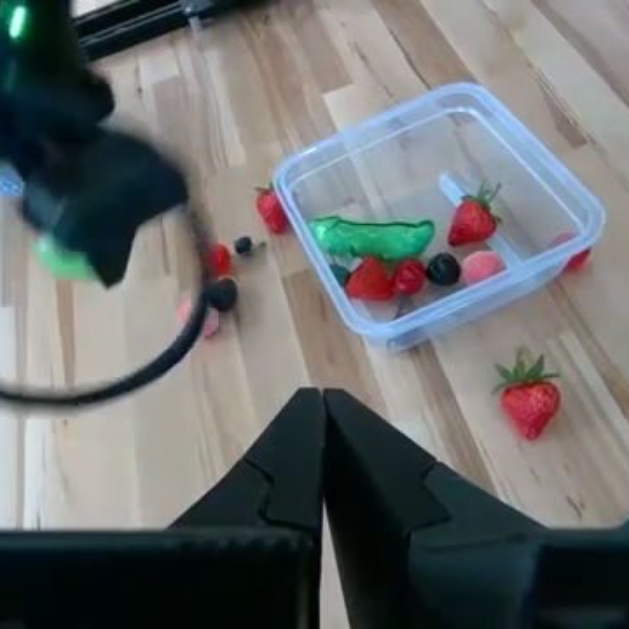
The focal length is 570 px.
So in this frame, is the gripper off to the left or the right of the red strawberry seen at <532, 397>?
Left.
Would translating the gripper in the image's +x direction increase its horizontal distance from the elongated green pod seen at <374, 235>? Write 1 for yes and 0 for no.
0
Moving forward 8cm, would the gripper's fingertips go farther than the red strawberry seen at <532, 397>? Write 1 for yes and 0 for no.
0
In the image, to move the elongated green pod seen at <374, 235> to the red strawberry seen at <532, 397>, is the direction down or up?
Down.
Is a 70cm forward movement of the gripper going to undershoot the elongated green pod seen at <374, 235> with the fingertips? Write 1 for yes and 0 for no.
0
